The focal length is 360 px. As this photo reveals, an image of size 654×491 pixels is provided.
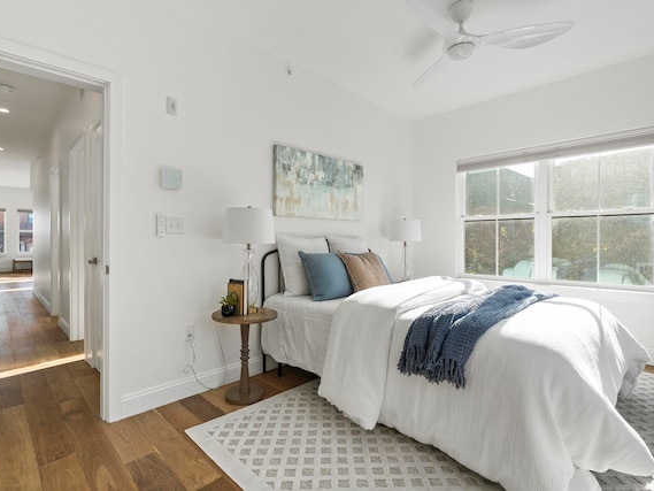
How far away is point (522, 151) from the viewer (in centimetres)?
392

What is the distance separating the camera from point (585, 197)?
3.62 metres

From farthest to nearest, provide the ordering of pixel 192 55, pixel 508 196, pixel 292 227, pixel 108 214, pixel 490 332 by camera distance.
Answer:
1. pixel 508 196
2. pixel 292 227
3. pixel 192 55
4. pixel 108 214
5. pixel 490 332

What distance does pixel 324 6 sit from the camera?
95.7 inches

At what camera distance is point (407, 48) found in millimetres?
2987

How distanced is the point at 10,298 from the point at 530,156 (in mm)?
8221

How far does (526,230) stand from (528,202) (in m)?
0.30

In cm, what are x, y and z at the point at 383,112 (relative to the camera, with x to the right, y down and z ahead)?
(67, -160, 430)

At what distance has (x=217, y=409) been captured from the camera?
2.28 m

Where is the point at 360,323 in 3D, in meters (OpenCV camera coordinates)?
(0.20, 0.47, 2.14)

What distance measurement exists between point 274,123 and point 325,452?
8.15 feet

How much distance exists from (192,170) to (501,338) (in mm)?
2165

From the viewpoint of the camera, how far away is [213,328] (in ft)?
8.66

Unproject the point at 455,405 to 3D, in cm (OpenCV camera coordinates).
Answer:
(60, 74, 168)

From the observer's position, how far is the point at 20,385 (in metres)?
2.57

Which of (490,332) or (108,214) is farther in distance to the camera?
(108,214)

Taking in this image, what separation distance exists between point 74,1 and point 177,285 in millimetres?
1764

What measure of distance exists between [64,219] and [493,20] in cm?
462

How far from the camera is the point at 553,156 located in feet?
12.2

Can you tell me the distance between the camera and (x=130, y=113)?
2.19 meters

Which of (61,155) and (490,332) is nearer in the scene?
(490,332)

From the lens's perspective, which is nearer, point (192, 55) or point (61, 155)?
point (192, 55)

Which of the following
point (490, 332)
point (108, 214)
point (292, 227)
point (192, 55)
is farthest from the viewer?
point (292, 227)
